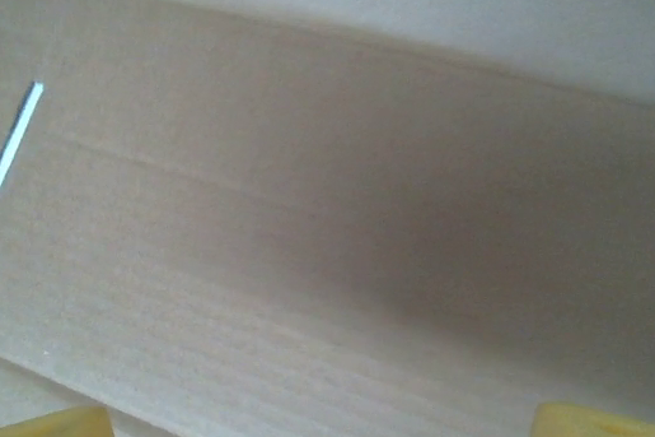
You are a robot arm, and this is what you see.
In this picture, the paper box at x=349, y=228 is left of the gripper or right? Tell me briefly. With the gripper as reference, the paper box at x=349, y=228 sits to the right.
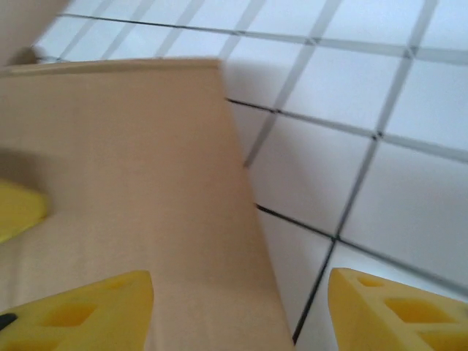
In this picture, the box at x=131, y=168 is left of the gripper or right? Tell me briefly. With the gripper as reference, the box at x=131, y=168 sits to the left.
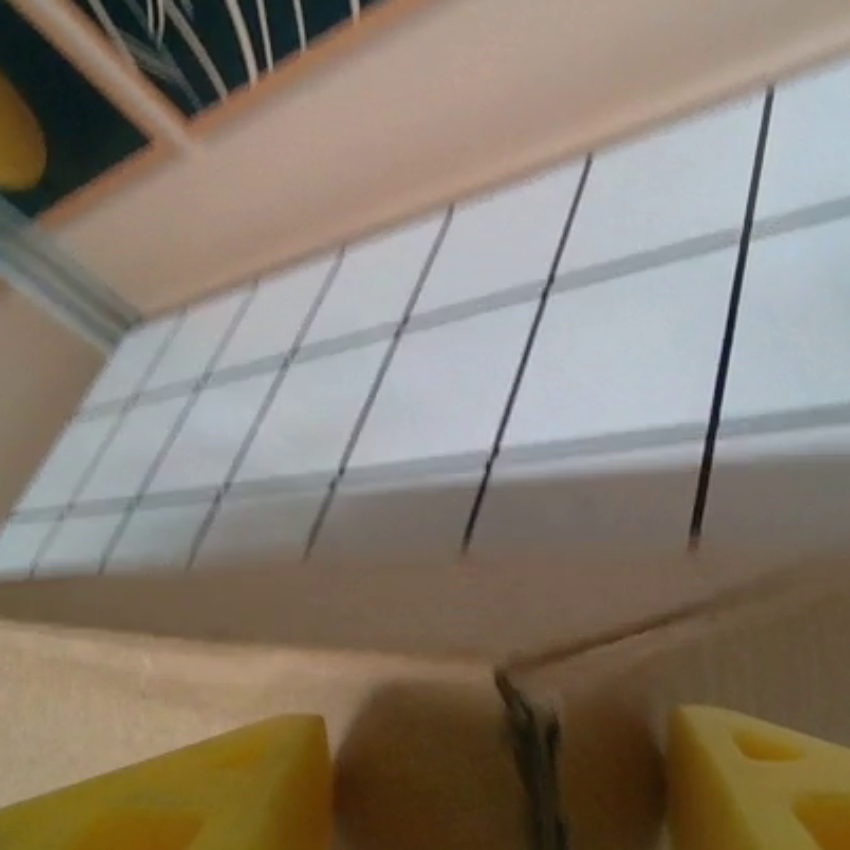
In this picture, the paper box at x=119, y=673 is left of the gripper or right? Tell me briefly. With the gripper as reference, the paper box at x=119, y=673 sits to the left.
